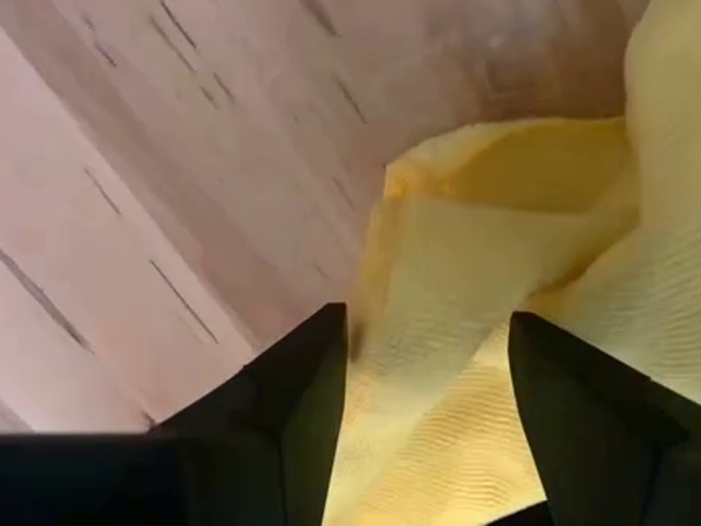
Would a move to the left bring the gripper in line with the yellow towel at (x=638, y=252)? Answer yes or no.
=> no
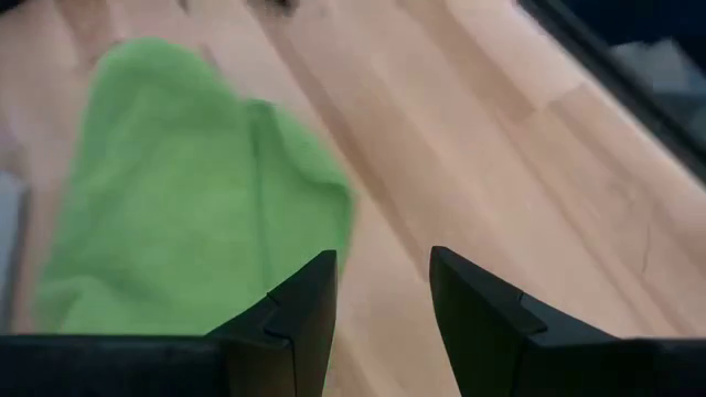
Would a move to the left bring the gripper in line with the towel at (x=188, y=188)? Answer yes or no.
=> yes
